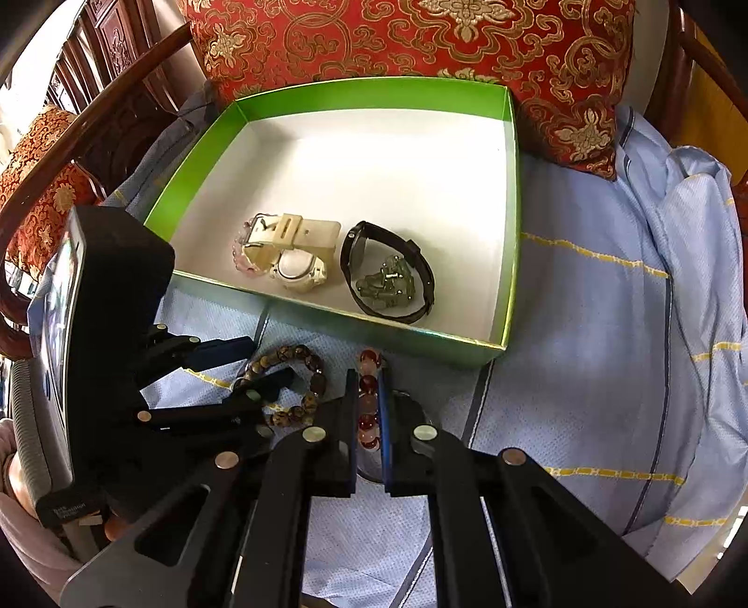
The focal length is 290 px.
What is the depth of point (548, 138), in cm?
18.4
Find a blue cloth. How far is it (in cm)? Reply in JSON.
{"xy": [593, 359], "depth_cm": 14.9}
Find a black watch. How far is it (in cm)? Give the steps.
Position in the image: (351, 254)
Endpoints: (340, 256), (434, 295)
Size in the image = √((434 - 340)² + (295 - 256)²) = 102 px
True size ≈ 6.5 cm
Depth = focal length · true size / size in the image = 290 · 6.5 / 102 = 18.5 cm
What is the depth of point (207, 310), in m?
0.23
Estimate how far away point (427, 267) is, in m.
0.18
